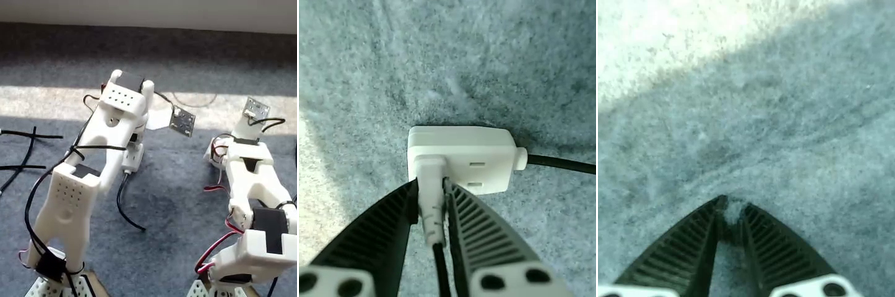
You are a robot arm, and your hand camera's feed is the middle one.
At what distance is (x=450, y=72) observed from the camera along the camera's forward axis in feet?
0.401

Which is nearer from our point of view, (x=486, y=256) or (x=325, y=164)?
(x=486, y=256)

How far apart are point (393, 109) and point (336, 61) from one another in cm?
3.1

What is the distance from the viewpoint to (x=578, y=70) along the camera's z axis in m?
0.126

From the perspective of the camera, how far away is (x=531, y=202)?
0.514 ft

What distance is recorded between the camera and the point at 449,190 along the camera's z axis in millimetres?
115

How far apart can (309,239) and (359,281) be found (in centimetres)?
10.2

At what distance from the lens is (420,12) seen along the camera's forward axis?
111 millimetres

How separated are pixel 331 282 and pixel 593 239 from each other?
0.157 m

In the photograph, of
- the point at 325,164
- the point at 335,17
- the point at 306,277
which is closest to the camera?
the point at 306,277

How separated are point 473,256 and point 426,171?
0.159 ft

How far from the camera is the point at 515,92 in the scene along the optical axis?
12.8 cm

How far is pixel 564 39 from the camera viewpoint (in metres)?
0.119

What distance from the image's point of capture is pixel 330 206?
0.147 meters

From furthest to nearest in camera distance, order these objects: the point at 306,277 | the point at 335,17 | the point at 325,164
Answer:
the point at 325,164 > the point at 335,17 > the point at 306,277

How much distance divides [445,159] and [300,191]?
0.256 ft

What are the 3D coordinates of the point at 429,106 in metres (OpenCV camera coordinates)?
(-0.008, -0.019, 0.128)

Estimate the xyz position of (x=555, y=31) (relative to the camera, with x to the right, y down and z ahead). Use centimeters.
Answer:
(4.4, -4.8, 11.8)

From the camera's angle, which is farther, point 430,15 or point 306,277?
point 430,15

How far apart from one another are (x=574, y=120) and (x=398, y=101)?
8.4 centimetres

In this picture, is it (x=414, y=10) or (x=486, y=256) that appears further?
(x=414, y=10)

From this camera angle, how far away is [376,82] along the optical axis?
4.78 inches

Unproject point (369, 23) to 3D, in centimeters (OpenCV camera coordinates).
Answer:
(-3.1, -5.0, 11.1)
